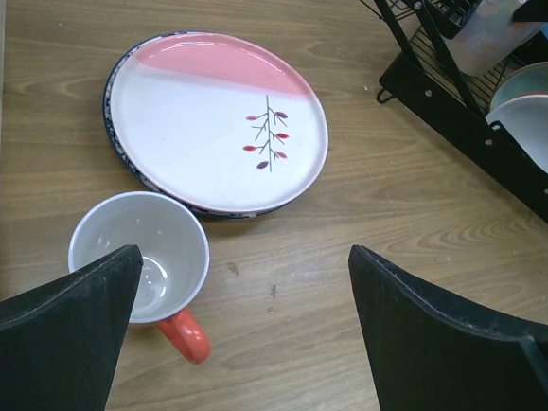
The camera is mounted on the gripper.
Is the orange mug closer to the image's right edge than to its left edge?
no
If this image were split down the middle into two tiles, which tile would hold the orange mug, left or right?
left
